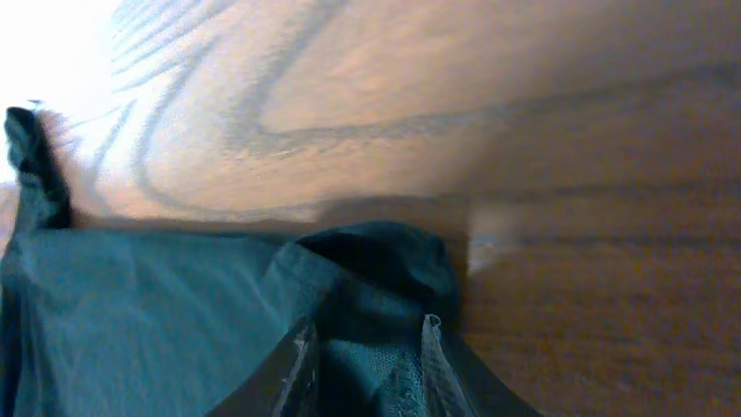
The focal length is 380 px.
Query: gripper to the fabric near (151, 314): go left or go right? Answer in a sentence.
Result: To center on the fabric near (151, 314), the arm must translate left.
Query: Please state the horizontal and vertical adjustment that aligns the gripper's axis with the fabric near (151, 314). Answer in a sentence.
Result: To line the gripper up with the fabric near (151, 314) in its own frame, it should move 11.7 centimeters left and 6.6 centimeters down.
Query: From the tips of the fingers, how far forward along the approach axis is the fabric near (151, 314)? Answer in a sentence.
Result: Only counting the approach direction, the fabric near (151, 314) is forward of the fingertip plane by 8.7 centimeters.
